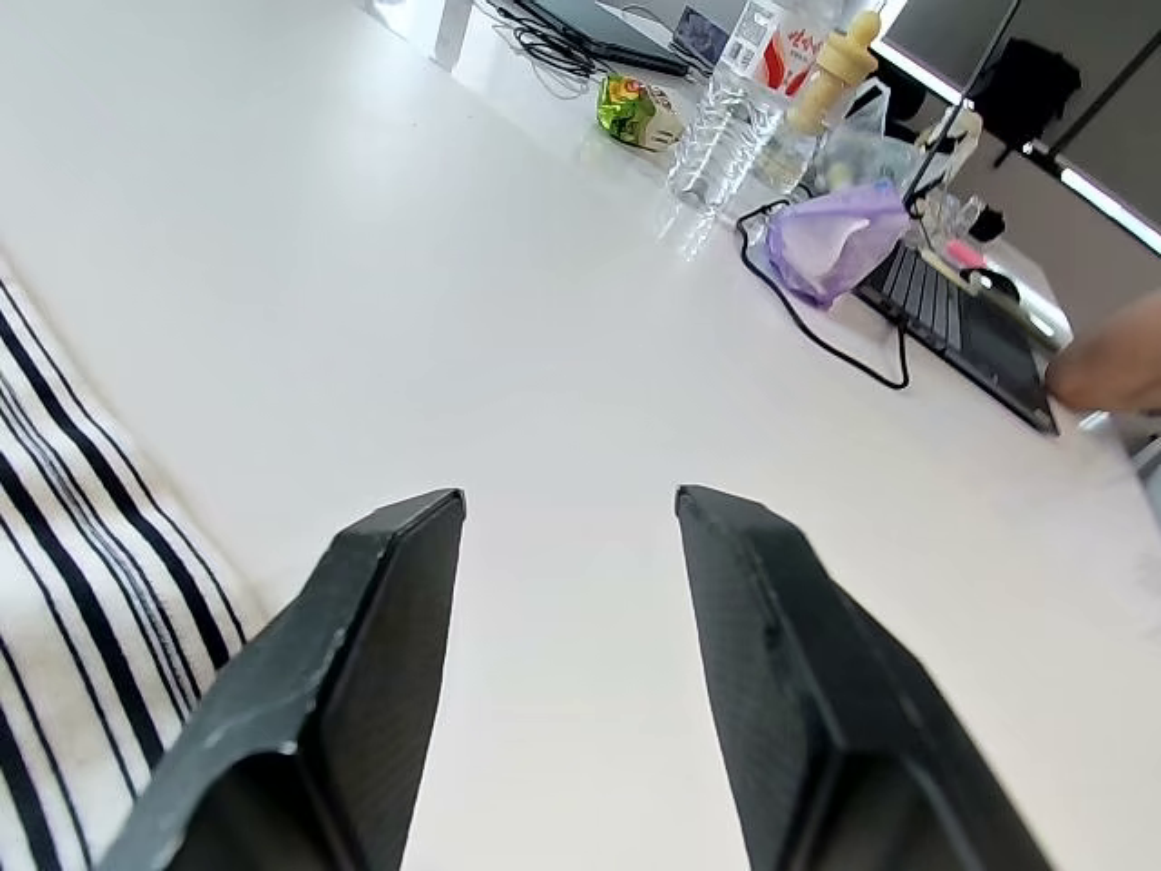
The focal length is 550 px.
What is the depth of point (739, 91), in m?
0.459
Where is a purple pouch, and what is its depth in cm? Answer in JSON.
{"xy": [828, 240], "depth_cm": 45.6}
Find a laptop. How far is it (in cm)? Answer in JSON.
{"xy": [643, 55], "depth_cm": 81.5}
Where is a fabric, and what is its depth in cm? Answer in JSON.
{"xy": [122, 608], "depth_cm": 13.3}
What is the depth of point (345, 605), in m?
0.064
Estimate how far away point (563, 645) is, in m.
0.176
